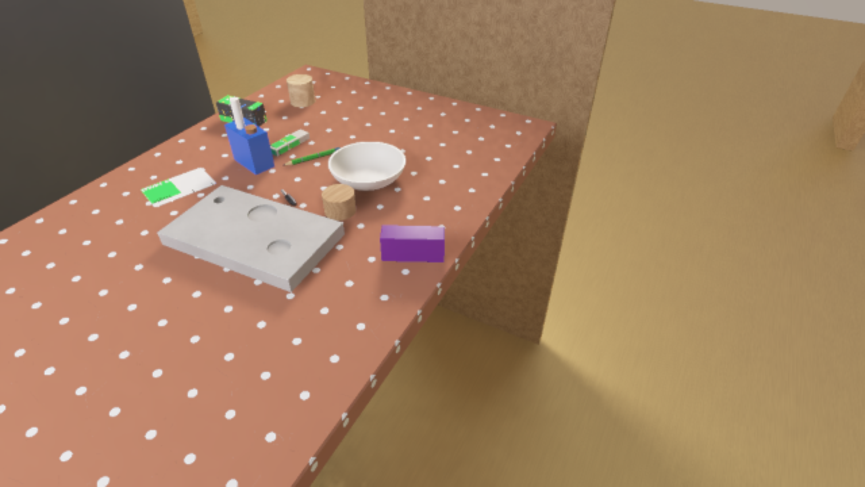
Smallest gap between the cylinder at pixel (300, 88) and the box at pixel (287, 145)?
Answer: ~10.1 cm
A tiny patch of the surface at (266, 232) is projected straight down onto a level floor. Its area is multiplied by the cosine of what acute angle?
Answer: ~0 deg
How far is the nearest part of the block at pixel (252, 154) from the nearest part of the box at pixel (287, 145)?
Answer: ~1.6 cm
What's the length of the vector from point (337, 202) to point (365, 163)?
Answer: ~13.2 cm
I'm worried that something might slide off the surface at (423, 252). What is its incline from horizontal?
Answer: ~90 deg
